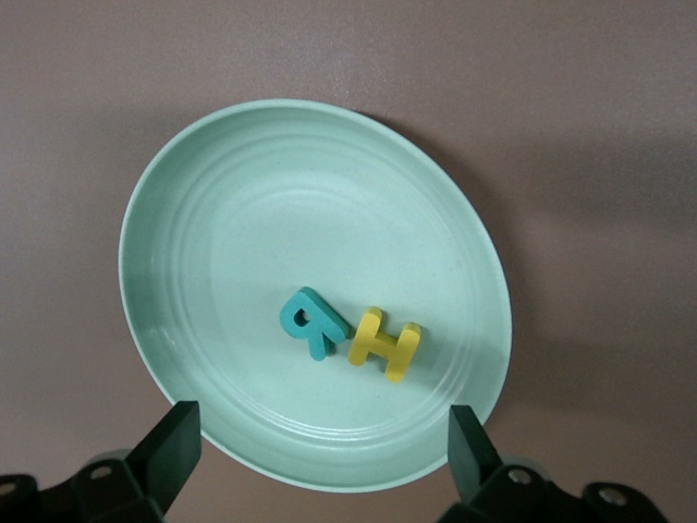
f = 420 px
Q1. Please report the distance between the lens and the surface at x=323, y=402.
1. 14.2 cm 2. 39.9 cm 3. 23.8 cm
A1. 3.

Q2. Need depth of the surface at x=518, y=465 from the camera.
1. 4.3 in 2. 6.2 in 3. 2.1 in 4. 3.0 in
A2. 1.

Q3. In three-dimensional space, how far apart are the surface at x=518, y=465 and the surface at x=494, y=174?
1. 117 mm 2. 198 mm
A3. 1.

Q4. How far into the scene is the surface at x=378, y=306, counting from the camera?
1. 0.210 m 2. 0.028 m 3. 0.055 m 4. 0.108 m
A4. 1.

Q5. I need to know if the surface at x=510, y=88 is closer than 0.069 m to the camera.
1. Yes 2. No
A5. 2.

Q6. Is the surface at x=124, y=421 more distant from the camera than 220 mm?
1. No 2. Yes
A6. 2.

